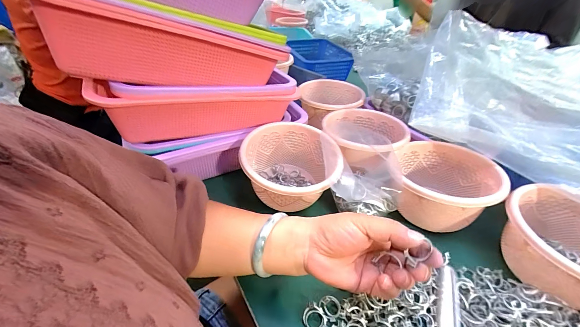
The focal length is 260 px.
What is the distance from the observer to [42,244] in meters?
0.133

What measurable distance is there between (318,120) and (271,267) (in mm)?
377

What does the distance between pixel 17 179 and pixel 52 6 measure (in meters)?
0.208

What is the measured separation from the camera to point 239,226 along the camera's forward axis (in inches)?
10.72

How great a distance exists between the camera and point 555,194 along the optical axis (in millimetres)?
342

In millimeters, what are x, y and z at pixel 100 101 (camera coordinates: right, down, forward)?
(-223, -73, 305)

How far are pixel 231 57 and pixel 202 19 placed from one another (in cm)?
5.4

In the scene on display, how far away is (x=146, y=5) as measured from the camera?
0.268 metres

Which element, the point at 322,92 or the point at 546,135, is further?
the point at 322,92

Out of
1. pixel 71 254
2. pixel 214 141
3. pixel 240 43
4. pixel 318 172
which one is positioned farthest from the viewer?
pixel 318 172

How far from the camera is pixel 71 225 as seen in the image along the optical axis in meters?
0.143

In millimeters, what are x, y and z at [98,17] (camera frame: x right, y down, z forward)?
(-189, -144, 256)

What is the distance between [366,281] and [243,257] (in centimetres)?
12.4

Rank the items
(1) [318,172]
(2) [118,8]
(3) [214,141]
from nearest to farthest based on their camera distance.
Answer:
(2) [118,8]
(3) [214,141]
(1) [318,172]

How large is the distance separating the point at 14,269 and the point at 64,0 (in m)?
0.243

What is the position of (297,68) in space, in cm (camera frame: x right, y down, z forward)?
(2.1, -27.4, 75.1)

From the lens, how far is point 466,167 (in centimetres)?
40.9

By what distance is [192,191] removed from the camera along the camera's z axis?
0.291 metres

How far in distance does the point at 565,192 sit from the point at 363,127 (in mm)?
298

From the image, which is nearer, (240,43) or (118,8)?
(118,8)

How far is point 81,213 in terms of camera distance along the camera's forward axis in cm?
15.4

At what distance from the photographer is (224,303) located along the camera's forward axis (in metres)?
0.414
